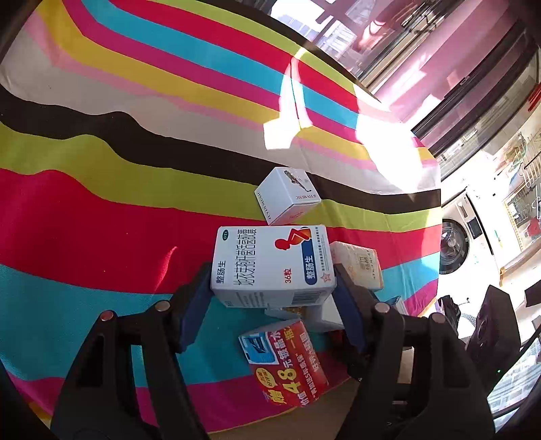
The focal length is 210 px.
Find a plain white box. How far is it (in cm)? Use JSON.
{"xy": [286, 194], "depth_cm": 17.3}
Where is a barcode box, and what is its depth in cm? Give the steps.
Location: (262, 266)
Edges: (212, 268), (332, 266)
Apparent size = √((332 - 212)² + (268 - 266)²) = 120 px
Physical size ≈ 6.5 cm
Distance from the camera = focal length · physical size / apparent size = 210 · 6.5 / 120 = 11.4 cm
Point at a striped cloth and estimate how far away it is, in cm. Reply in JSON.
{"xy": [145, 119], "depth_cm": 16.7}
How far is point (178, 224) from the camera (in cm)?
14.6
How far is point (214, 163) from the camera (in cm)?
19.9
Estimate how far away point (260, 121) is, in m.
0.291
